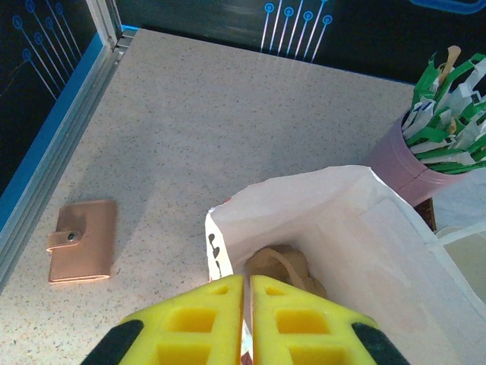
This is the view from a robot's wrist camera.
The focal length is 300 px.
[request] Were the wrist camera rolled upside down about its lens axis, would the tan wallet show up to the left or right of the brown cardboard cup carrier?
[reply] Right.
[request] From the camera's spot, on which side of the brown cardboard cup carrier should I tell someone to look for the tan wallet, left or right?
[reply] Left.
